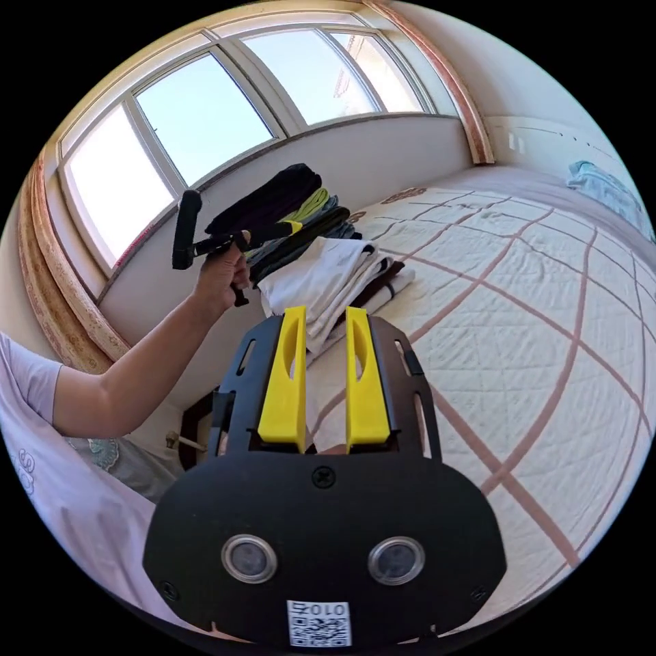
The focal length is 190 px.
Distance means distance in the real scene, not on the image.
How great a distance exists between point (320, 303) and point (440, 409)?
0.757 feet

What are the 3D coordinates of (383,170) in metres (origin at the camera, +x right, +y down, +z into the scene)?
(0.328, -0.923, 0.823)

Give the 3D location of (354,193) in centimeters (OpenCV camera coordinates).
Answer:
(15.6, -74.8, 86.0)

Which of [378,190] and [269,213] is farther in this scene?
[378,190]

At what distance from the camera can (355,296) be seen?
316 millimetres

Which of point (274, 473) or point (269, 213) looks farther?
point (269, 213)

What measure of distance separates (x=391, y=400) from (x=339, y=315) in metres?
0.25

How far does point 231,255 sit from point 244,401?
0.26 m

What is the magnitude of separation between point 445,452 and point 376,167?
4.089 ft

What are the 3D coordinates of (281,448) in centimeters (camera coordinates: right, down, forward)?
(-1.6, 4.0, 6.0)

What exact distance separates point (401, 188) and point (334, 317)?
1.11m

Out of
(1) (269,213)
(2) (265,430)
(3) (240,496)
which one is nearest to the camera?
(3) (240,496)

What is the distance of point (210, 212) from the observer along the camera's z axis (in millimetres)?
739

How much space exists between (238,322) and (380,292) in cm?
96.7

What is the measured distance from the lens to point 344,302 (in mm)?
312

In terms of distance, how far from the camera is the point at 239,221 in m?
0.45

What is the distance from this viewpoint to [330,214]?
1.784ft

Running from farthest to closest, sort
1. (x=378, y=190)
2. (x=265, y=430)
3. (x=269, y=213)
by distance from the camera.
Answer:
1. (x=378, y=190)
2. (x=269, y=213)
3. (x=265, y=430)

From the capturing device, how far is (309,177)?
45.0 centimetres

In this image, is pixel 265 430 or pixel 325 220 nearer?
pixel 265 430

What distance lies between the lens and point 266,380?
76 mm

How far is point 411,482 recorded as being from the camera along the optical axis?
4.2 centimetres

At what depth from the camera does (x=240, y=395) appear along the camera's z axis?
7.1 cm
